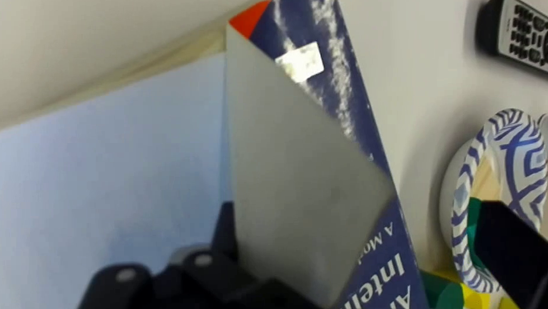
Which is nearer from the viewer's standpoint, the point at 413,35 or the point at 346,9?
the point at 346,9

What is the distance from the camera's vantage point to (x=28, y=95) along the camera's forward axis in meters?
0.170

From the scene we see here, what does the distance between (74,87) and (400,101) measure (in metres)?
0.216

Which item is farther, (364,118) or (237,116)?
(364,118)

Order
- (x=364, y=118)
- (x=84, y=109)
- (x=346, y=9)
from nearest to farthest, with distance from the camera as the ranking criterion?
(x=84, y=109), (x=364, y=118), (x=346, y=9)

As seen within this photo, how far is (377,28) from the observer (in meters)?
0.287

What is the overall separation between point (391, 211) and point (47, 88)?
0.599ft

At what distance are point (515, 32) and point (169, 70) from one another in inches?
12.66

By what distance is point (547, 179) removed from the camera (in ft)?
1.286

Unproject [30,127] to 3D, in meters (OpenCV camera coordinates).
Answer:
(-0.072, -0.008, 0.129)

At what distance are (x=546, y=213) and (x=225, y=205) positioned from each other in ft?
1.293

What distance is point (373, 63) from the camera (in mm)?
288

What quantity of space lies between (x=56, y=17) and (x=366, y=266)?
0.190 m

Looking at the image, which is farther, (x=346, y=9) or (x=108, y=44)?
(x=346, y=9)

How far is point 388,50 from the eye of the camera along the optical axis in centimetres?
29.6

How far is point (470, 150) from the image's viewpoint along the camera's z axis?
31.2 centimetres

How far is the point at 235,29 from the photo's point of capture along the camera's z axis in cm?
17.0

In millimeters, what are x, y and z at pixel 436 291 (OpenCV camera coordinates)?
(113, 95, 296)

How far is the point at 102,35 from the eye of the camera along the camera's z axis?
0.605ft

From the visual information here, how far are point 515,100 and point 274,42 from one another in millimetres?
331

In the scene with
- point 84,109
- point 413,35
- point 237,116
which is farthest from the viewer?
point 413,35

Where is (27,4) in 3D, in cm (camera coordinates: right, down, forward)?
(-9.4, -5.7, 16.8)

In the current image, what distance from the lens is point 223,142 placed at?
0.557 ft
